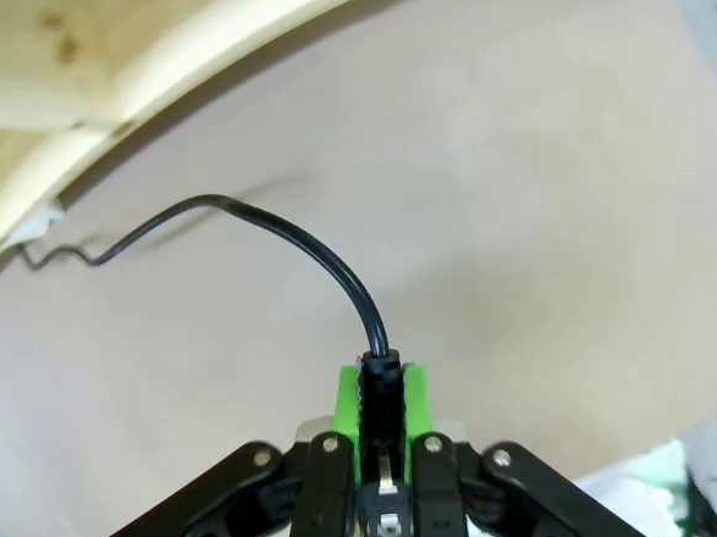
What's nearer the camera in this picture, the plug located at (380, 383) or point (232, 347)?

plug located at (380, 383)

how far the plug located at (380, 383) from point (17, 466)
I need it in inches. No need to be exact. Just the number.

27

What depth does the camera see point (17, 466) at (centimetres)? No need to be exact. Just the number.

47

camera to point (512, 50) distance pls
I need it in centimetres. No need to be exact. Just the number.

27

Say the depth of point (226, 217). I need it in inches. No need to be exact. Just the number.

13

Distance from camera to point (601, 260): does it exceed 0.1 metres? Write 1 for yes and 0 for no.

1

